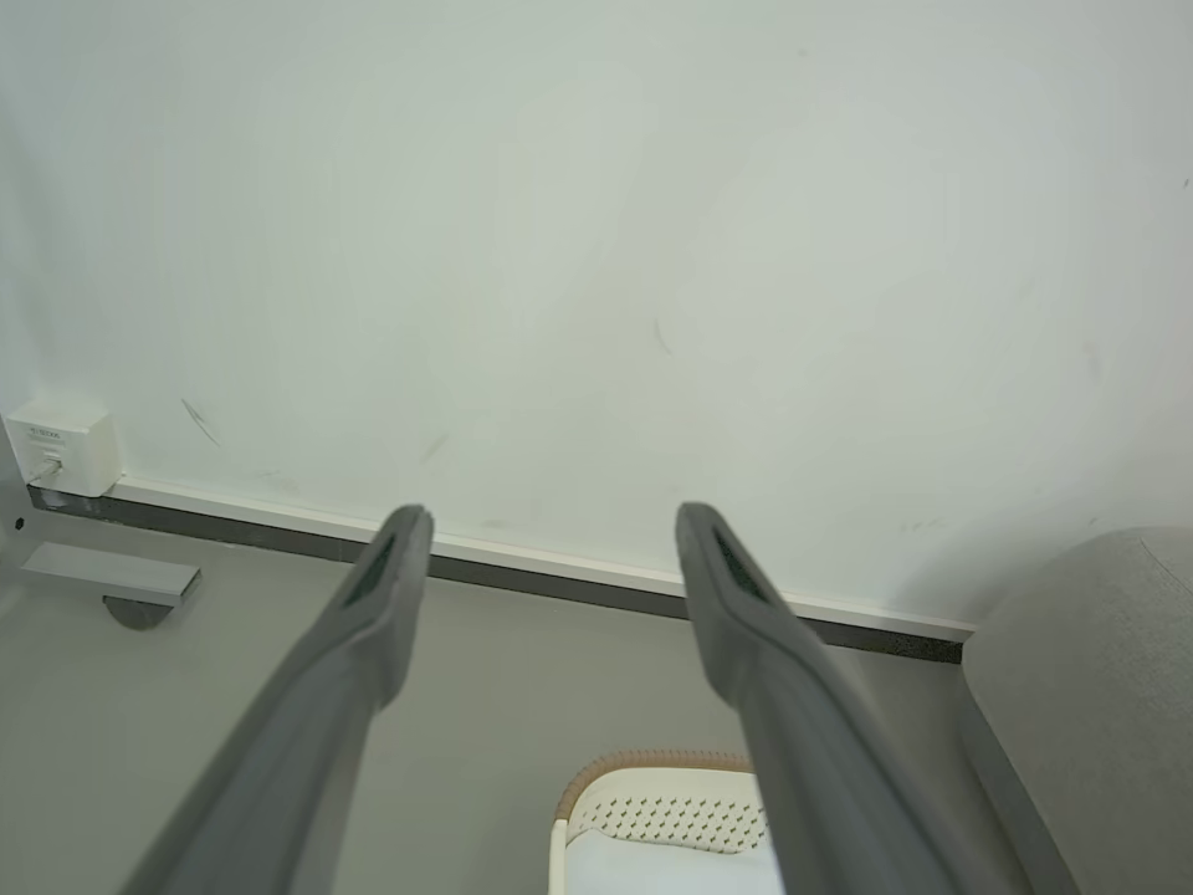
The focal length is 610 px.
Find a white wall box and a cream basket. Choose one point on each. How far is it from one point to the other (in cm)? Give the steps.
White wall box: at (63, 445), depth ≈ 65.2 cm
Cream basket: at (662, 814), depth ≈ 49.3 cm
Gap in the image plane ≈ 69.8 cm
Depth gap = 65.2 - 49.3 = 15.9 cm
Total distance = sqrt(gap in the image plane^2 + depth gap^2) = sqrt(69.8^2 + 15.9^2) = 71.6 cm
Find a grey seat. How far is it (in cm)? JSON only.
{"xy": [1146, 683], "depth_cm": 46.8}
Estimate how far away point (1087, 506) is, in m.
0.679
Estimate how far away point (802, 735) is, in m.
0.067
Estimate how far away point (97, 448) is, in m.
0.669
